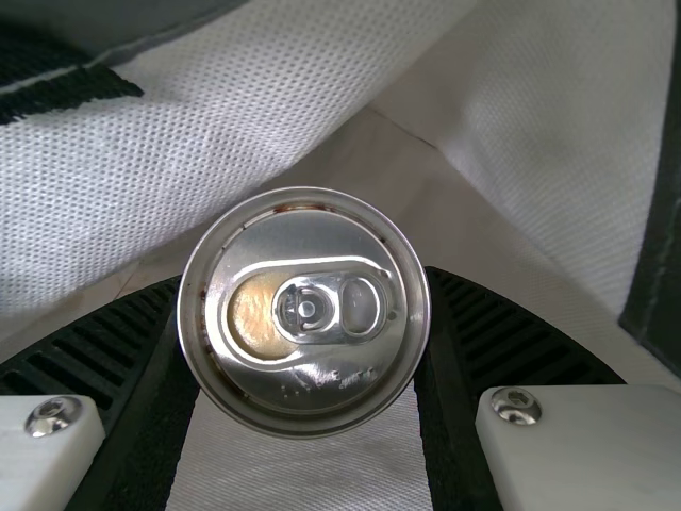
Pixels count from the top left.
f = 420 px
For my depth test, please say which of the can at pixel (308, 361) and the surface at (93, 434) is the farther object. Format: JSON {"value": "can at pixel (308, 361)"}
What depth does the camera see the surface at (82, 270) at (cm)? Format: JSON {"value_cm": 9.5}
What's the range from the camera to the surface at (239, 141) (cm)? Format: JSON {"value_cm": 8.4}
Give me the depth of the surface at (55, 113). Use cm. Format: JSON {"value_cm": 7.4}
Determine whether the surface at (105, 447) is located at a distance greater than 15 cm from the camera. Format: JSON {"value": false}
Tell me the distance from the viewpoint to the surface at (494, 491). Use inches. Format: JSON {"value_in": 2.3}
